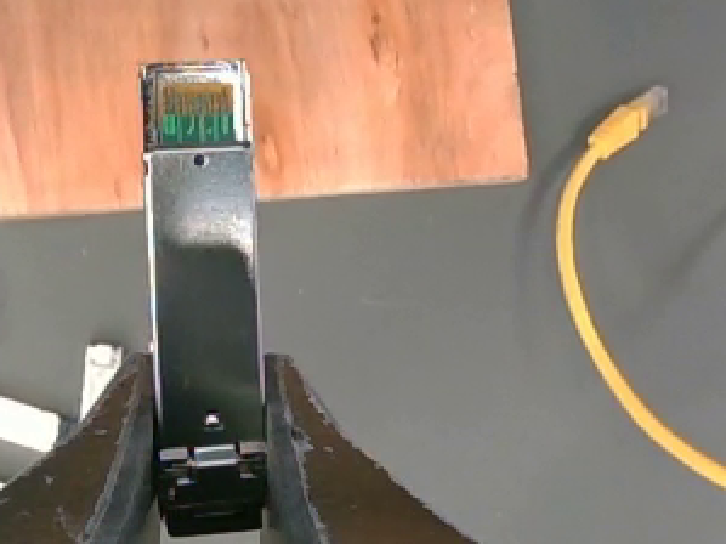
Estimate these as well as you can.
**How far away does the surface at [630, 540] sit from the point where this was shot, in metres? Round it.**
About 0.42 metres.

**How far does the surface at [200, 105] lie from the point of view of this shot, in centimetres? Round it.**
About 11 centimetres.

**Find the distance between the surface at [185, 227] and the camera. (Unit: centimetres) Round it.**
About 12 centimetres.

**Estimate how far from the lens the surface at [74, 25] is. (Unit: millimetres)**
About 375 millimetres.

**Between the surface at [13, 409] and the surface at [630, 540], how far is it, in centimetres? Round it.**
About 26 centimetres.

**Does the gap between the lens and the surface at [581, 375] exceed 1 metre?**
Nope.

